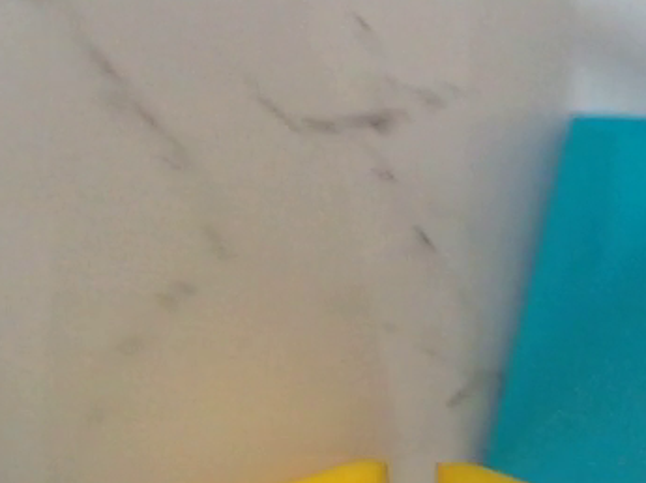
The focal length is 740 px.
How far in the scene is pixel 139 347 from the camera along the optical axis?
0.077 metres

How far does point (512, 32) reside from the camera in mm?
92

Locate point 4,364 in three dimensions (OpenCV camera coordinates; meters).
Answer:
(-0.030, 0.012, 0.072)

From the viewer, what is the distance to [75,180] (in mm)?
72

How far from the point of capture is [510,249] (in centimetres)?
9.8

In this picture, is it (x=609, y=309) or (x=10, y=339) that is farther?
(x=609, y=309)

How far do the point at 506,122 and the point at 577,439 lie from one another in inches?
2.09

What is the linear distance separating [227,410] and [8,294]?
2.6 cm

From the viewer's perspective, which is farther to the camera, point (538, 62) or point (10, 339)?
point (538, 62)

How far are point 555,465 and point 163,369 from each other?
0.215ft

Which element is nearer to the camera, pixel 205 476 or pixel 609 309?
pixel 205 476

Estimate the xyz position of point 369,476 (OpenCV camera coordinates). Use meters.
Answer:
(0.005, 0.027, 0.082)

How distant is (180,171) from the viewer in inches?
3.02

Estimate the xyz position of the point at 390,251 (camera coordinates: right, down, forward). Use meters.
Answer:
(0.008, 0.001, 0.089)

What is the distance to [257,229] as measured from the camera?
81 millimetres

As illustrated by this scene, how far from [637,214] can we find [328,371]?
56 millimetres

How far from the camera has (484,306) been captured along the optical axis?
0.097m

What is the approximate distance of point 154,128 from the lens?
7.5 cm

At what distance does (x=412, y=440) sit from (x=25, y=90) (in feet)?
0.201

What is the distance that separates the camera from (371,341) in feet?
0.296
